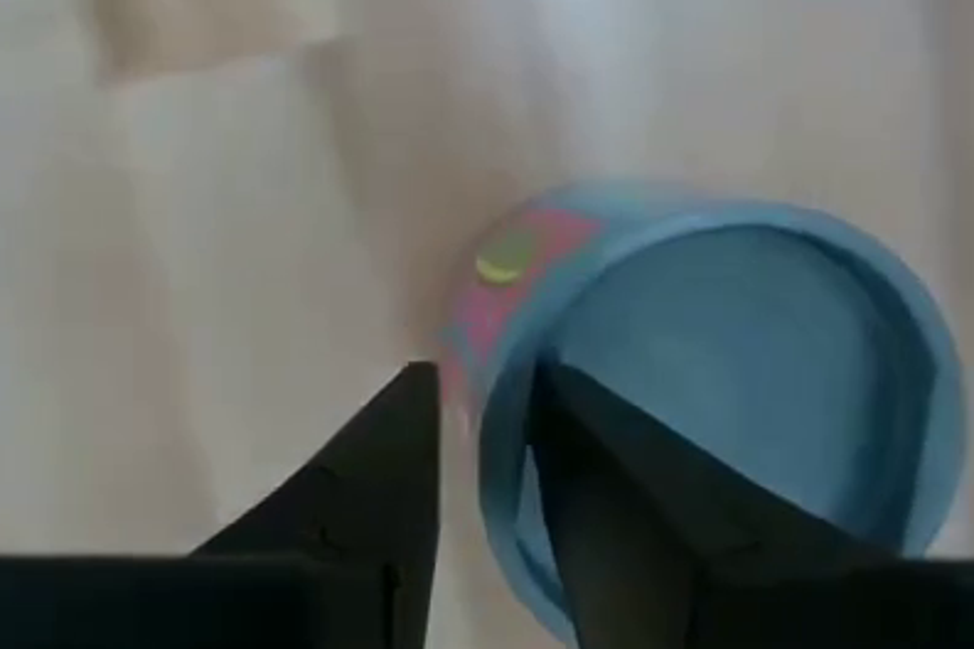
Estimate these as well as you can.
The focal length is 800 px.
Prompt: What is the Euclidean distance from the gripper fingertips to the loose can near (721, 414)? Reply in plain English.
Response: The Euclidean distance from the gripper fingertips to the loose can near (721, 414) is 38 mm.

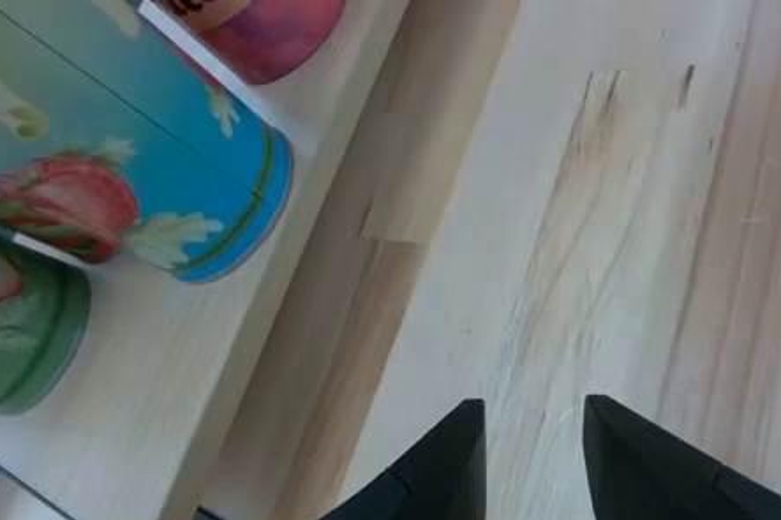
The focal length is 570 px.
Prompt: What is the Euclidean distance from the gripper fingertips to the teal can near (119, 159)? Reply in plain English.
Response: The Euclidean distance from the gripper fingertips to the teal can near (119, 159) is 135 mm.

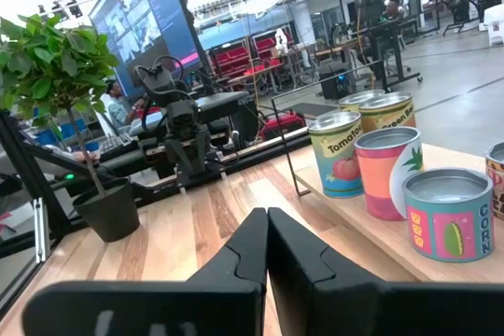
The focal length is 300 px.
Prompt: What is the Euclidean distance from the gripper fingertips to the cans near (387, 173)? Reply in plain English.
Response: The Euclidean distance from the gripper fingertips to the cans near (387, 173) is 240 mm.

